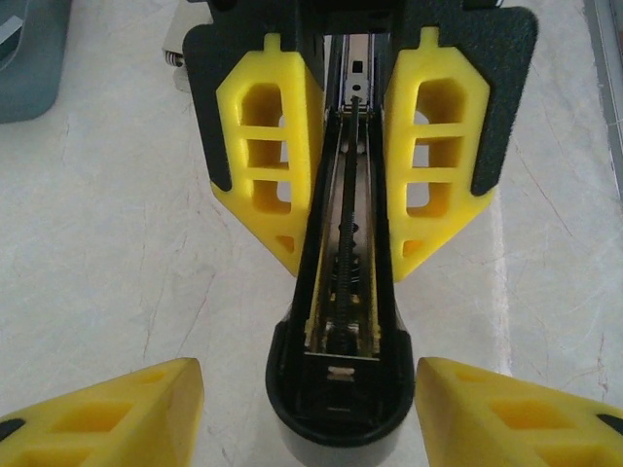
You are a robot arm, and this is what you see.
you're the gripper. is the black stapler at (x=341, y=389) less than 0.041 m from your fingertips? Return JSON. Answer: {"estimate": true}
